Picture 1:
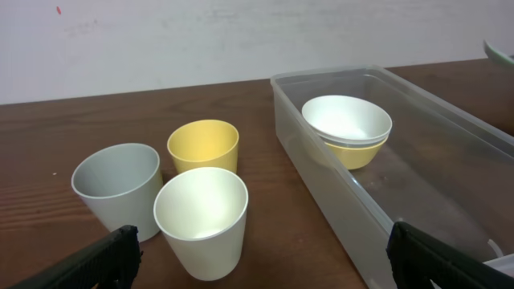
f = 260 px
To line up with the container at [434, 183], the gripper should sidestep right.
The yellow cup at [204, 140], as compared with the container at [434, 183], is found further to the left in the image.
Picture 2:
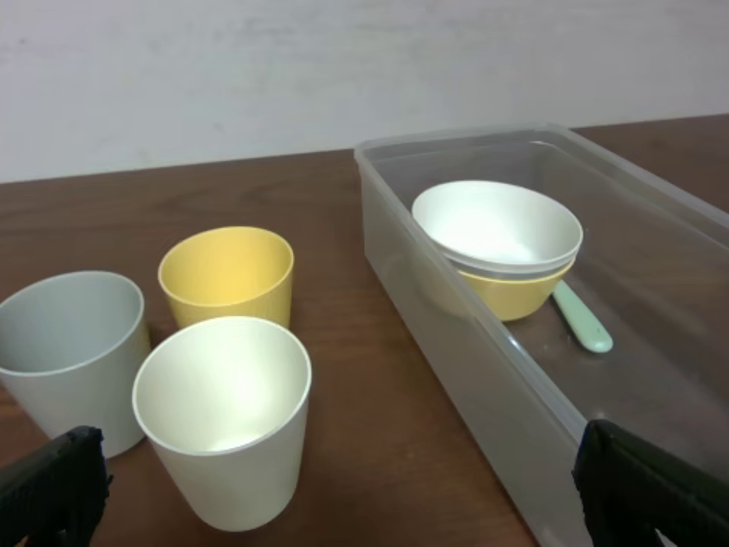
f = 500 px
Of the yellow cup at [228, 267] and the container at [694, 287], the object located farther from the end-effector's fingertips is the container.
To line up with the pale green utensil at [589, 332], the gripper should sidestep right.
